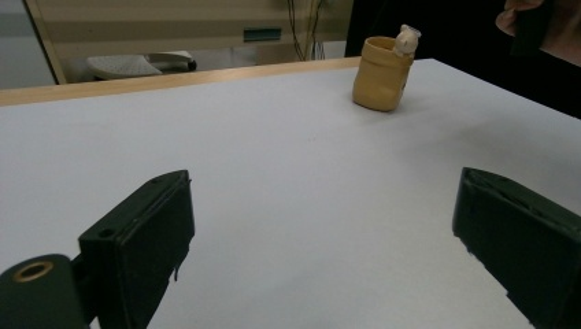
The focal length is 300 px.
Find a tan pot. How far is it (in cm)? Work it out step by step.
Location: (384, 67)
Opposite edges: (359, 66), (406, 81)
Size in pixels = sqrt((406 - 359)^2 + (81 - 66)^2) = 49 px
Actual size ≈ 6.4 cm
Depth = focal length * actual size / size in pixels = 300 * 6.4 / 49 = 39.2 cm
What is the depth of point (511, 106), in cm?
46.8
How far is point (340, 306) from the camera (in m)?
0.181
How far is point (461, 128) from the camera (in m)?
0.389
